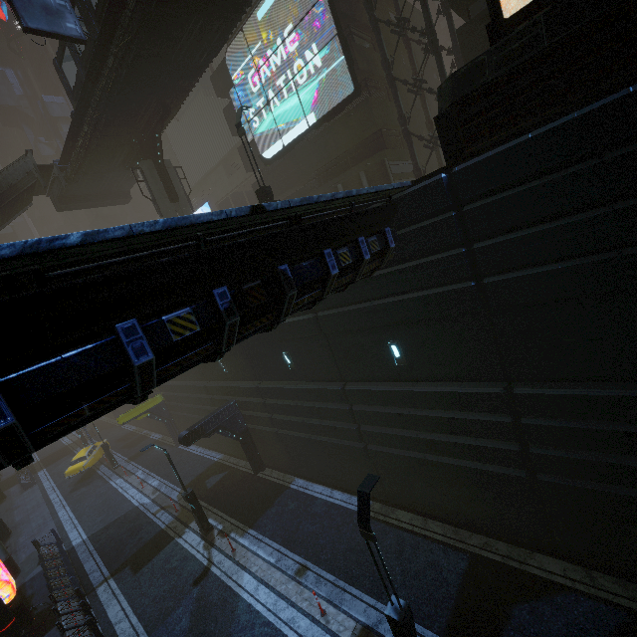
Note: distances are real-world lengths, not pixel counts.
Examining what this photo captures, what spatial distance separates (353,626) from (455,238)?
1212 cm

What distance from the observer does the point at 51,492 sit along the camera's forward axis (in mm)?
28703

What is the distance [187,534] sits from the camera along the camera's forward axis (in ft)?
55.2

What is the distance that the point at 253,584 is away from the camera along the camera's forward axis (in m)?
12.7

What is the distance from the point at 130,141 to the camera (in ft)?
73.6

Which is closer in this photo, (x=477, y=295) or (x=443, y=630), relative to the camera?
(x=477, y=295)

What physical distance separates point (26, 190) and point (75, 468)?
22.7m

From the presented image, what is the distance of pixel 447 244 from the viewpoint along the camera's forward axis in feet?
27.3

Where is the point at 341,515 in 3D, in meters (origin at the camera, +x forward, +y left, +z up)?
(14.41, -1.06, -8.89)

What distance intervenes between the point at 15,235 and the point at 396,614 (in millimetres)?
99951

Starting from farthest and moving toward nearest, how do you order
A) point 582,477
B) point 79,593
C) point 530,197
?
point 79,593
point 582,477
point 530,197

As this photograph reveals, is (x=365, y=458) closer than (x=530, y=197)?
No

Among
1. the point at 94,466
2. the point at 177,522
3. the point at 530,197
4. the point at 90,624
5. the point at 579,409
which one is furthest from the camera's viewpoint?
the point at 94,466

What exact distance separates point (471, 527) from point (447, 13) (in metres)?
26.4

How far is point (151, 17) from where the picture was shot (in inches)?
543

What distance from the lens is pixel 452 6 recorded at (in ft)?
48.6

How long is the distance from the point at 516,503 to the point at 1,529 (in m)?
33.8

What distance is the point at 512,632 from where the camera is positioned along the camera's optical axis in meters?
8.56

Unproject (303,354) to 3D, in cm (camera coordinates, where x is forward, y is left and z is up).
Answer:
(1400, 68, -160)

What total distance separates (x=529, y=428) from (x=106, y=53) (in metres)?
23.9

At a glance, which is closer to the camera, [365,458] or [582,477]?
[582,477]

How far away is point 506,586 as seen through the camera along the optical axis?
31.5ft

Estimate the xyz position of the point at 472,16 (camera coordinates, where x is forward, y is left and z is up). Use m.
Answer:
(15.40, -7.43, 14.60)
